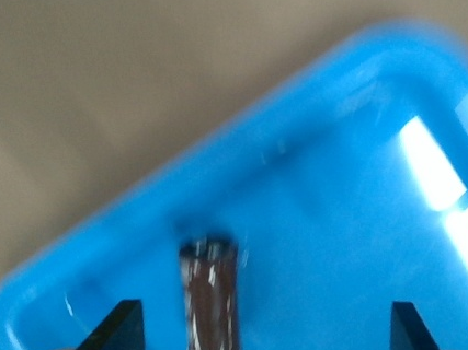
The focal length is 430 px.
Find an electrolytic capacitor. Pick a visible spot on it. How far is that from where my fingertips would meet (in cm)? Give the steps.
Where the fingertips would meet: pixel (267, 327), depth ≈ 16.4 cm
Electrolytic capacitor: pixel (212, 303), depth ≈ 20.1 cm
Ahead = object depth − fingertip depth = 20.1 − 16.4 = 3.7 cm
Right of the fingertips ≈ -2.9 cm
Down from the fingertips ≈ 0.2 cm
Distance = √(ahead² + right² + down²) = √(3.7² + (-2.9)² + 0.2²) = 4.7 cm
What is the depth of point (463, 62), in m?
0.164
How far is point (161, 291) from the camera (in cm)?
22.9
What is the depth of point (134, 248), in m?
0.222
